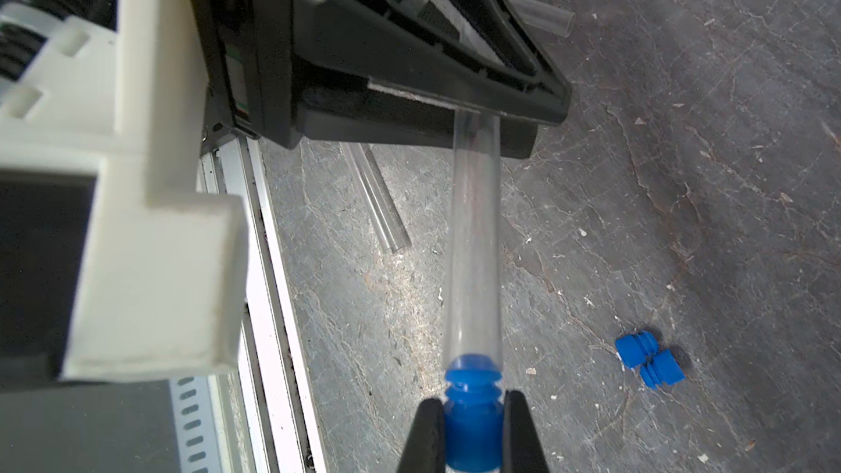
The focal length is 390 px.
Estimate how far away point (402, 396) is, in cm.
26.9
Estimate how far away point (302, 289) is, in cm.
30.2
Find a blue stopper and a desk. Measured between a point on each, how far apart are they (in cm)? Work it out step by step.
Blue stopper: at (473, 436), depth ≈ 8.7 cm
Desk: at (818, 354), depth ≈ 21.1 cm
Gap in the image plane ≈ 19.3 cm
Depth gap = 21.1 - 8.7 = 12.4 cm
Distance = sqrt(gap in the image plane^2 + depth gap^2) = sqrt(19.3^2 + 12.4^2) = 22.9 cm
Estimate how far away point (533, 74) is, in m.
0.124
